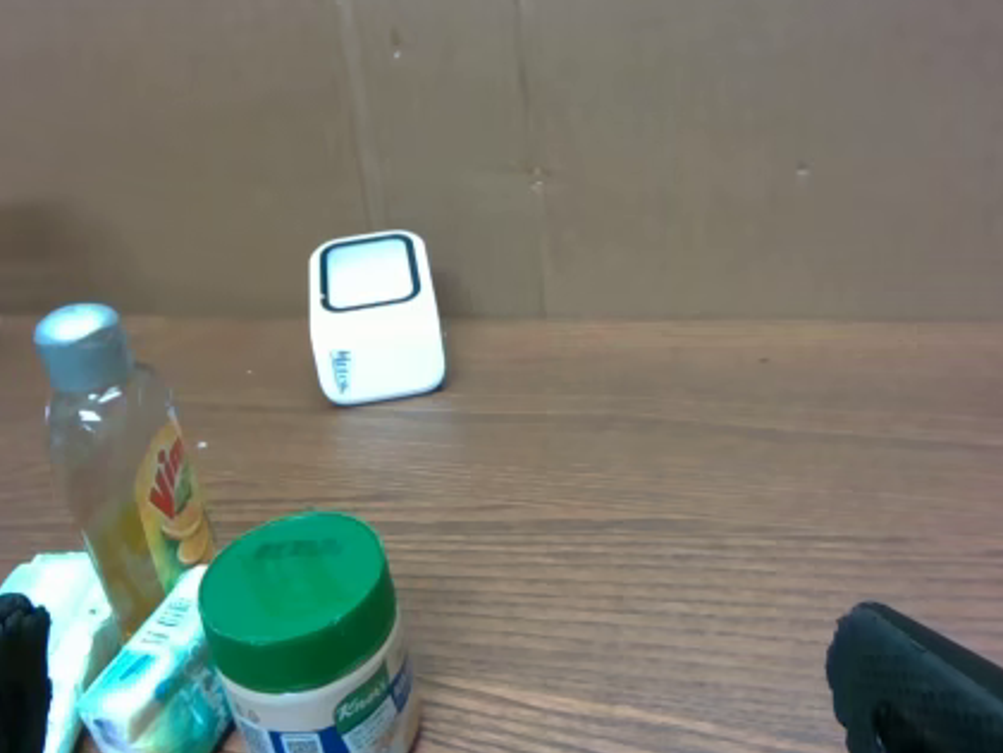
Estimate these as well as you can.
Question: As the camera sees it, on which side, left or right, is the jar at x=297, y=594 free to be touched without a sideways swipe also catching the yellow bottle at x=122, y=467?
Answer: Right.

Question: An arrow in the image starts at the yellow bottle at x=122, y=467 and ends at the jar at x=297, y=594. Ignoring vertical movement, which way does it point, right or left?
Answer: Right.

